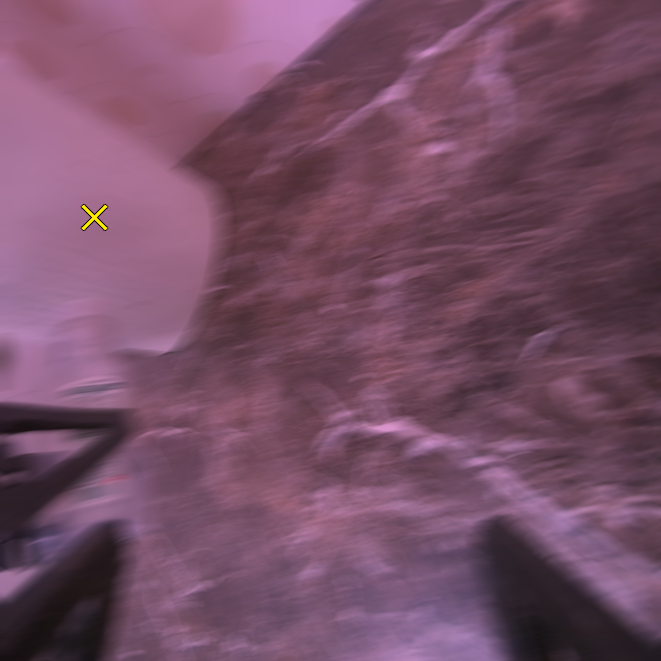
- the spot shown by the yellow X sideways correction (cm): 18.3 to the left
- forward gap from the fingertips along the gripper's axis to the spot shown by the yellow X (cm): 27.8
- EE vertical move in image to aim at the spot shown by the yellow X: up
